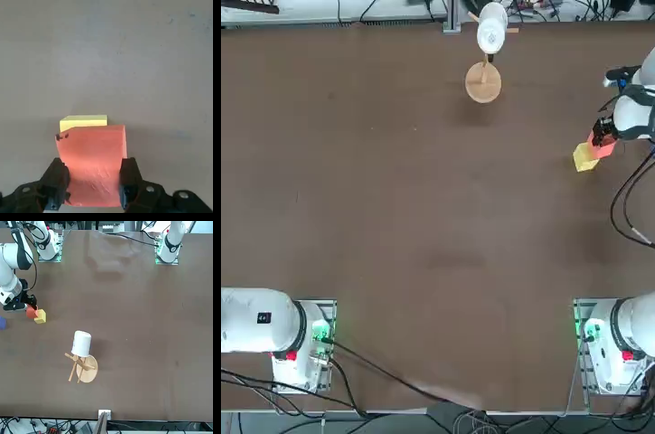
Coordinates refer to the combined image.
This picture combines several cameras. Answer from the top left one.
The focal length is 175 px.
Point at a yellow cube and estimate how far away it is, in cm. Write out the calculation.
Location: (83, 119)
Endpoints: (59, 125), (107, 117)
Size in the image = √((107 − 59)² + (125 − 117)²) = 49 px
Physical size ≈ 6.9 cm
Distance = focal length × physical size / size in the image = 175 × 6.9 / 49 = 24.6 cm
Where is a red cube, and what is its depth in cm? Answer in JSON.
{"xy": [91, 155], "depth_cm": 12.1}
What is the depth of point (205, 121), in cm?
28.5
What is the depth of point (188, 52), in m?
0.274
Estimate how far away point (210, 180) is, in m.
0.294
